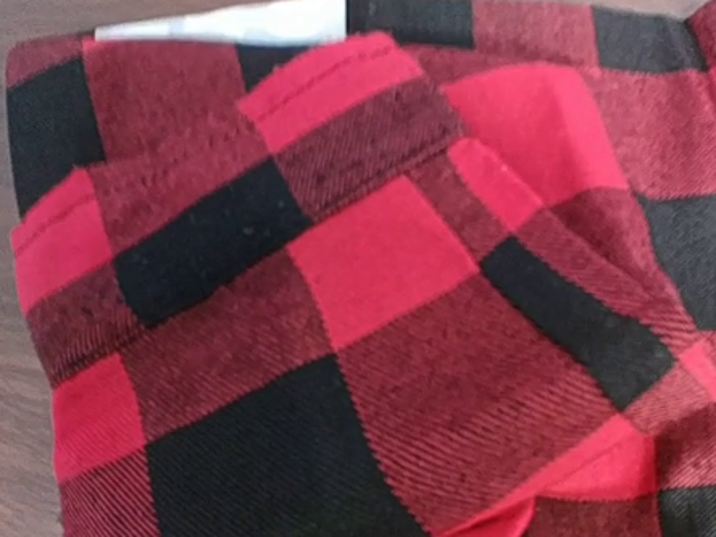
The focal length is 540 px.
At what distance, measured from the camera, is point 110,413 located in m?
0.095

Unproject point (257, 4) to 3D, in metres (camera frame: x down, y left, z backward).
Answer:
(-0.074, 0.030, -0.140)

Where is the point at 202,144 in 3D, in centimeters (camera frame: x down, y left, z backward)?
(-2.9, 3.6, -12.0)

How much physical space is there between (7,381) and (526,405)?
13.3cm

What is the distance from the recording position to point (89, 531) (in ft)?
0.276

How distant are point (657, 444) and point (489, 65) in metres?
0.100

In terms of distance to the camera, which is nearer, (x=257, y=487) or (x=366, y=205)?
(x=257, y=487)

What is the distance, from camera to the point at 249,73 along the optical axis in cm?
13.1

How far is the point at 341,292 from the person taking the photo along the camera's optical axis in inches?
3.87

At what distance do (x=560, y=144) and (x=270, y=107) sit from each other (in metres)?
0.066

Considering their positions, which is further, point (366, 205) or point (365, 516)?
point (366, 205)

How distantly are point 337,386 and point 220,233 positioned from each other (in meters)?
0.042

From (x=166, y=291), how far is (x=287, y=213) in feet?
0.097

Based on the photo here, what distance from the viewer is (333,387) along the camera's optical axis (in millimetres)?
90

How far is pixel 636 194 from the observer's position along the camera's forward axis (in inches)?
4.67

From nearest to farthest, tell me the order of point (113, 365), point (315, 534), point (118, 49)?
point (315, 534)
point (113, 365)
point (118, 49)

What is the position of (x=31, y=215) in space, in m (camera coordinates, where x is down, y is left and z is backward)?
(-0.014, 0.079, -0.115)

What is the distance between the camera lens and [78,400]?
0.099 m

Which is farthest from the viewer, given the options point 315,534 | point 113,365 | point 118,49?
point 118,49

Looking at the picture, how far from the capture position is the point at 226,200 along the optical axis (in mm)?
113

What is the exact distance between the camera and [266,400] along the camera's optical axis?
0.090m

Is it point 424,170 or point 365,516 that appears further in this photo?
point 424,170
